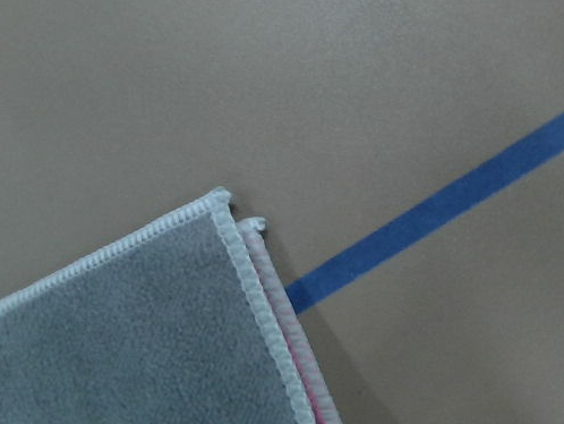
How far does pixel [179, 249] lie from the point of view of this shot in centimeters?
The camera is 18.2 cm from pixel [179, 249].
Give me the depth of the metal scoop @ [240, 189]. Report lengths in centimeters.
I don't see the metal scoop anywhere in the frame.
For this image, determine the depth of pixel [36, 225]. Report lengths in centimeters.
I'd estimate 19.9 cm.
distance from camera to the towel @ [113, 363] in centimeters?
The towel @ [113, 363] sits about 18.5 cm away.
